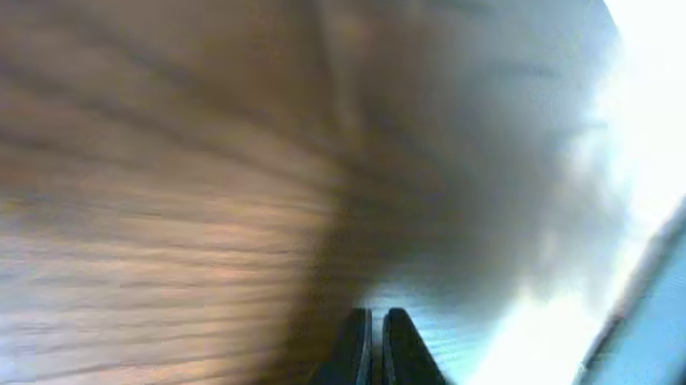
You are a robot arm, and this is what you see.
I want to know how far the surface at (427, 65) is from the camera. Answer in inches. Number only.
6.4

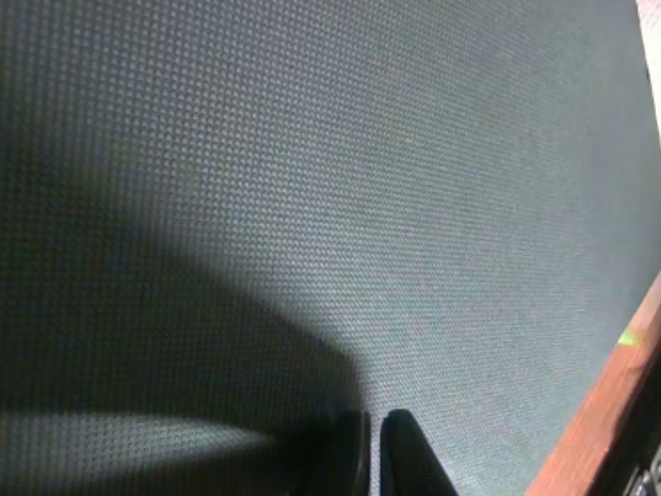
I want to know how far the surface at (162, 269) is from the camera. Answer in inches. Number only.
2.6

